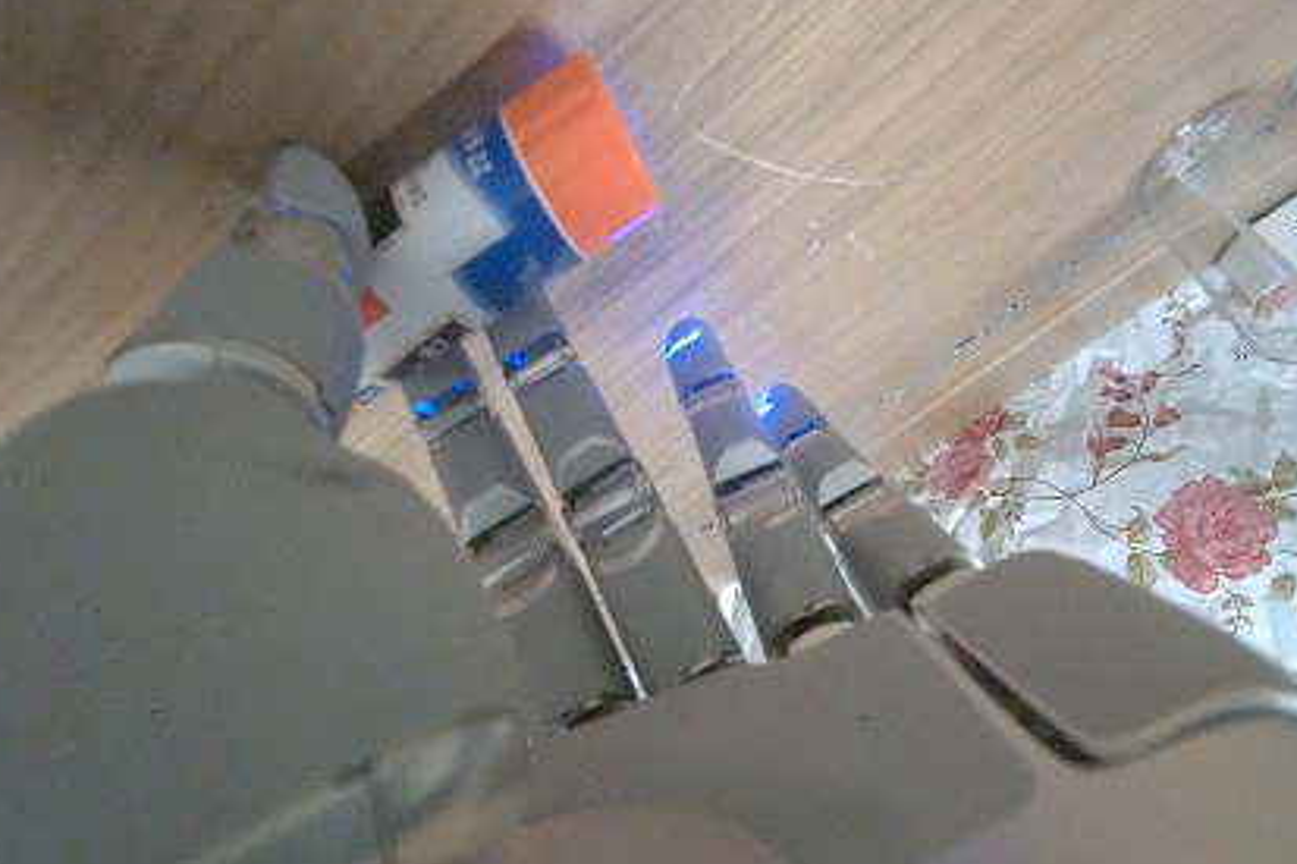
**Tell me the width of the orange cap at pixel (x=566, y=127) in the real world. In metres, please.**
0.017

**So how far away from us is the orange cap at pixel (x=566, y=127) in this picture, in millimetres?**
113

